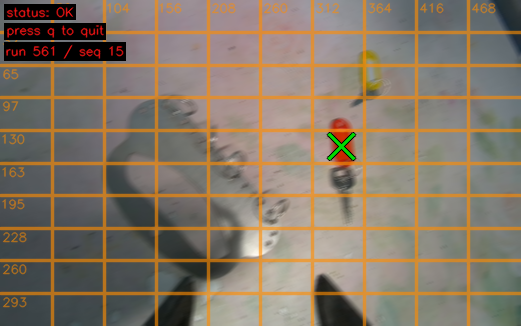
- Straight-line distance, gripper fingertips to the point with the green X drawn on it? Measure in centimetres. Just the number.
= 15.2
